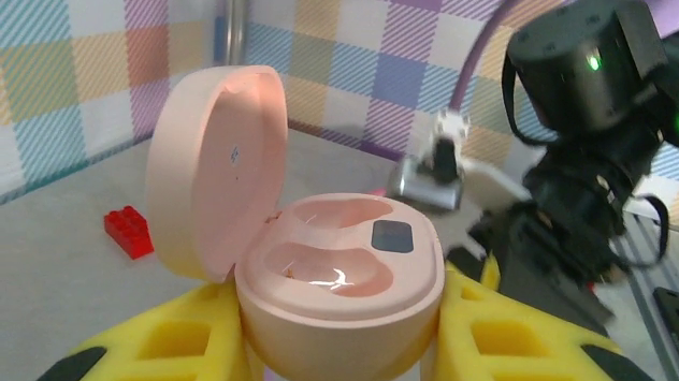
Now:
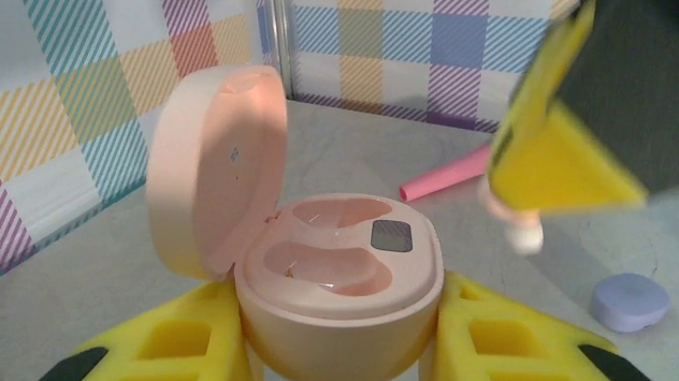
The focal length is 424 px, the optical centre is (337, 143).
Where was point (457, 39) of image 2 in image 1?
[397, 79]
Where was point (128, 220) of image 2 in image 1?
[55, 207]
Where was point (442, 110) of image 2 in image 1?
[375, 140]
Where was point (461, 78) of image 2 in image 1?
[396, 115]
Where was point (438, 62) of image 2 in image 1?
[378, 97]
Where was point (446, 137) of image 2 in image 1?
[377, 166]
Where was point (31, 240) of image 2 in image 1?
out of view
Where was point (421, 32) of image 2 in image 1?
[367, 68]
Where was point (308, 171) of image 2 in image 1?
hidden
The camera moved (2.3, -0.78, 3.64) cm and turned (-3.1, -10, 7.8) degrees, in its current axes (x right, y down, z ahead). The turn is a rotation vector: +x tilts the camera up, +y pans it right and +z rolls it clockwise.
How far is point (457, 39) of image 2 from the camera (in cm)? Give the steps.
Same point in image 1: (397, 79)
Lens distortion: small
Corrected for the turn = (397, 79) rotated by (3.1, 10, -7.8) degrees = (465, 39)
Parallax in x = 465 - 457 = 8 px, too small to triangulate
Depth by eye: about 69.8 cm
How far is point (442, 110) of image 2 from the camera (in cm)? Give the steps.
Same point in image 1: (375, 140)
Lens distortion: small
Corrected for the turn = (375, 140) rotated by (3.1, 10, -7.8) degrees = (449, 106)
Parallax in x = 449 - 442 = 7 px, too small to triangulate
Depth by eye: about 76.4 cm
